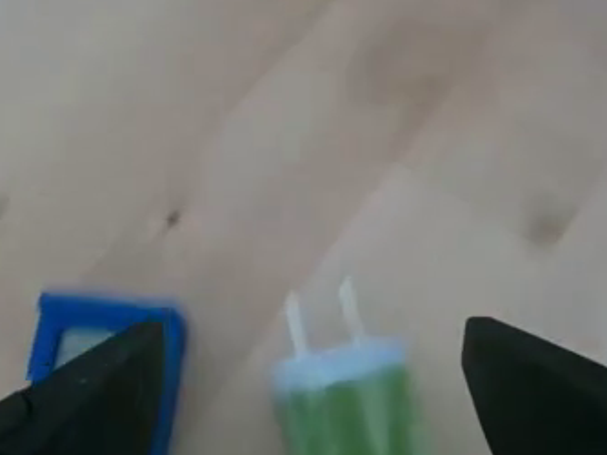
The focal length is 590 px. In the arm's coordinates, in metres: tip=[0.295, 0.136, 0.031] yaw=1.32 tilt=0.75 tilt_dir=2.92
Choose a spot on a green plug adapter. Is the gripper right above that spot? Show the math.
Green plug adapter: at (349, 428)
Going straight down, the gripper lands at: (307, 356)
Gap right in the image: about 0.008 m
Gap up in the image: about -0.015 m
Image right, in the arm's axes = (cos(yaw), sin(yaw)) = (cos(1.32), sin(1.32)) = (0.248, 0.969)
Image up, in the arm's axes = (-sin(yaw), cos(yaw)) = (-0.969, 0.248)
Move = gap right * image right + gap up * image up = 0.008 * (0.248, 0.969) + (-0.015) * (-0.969, 0.248) = (0.017, 0.004) m
Goal = tip + move = (0.295, 0.136) + (0.017, 0.004) = (0.312, 0.140) m
Length of the move = sqrt(0.017^2 + 0.004^2) = 0.017 m
Lined up (within 0.02 m)? 0.017 < 0.02, so yes
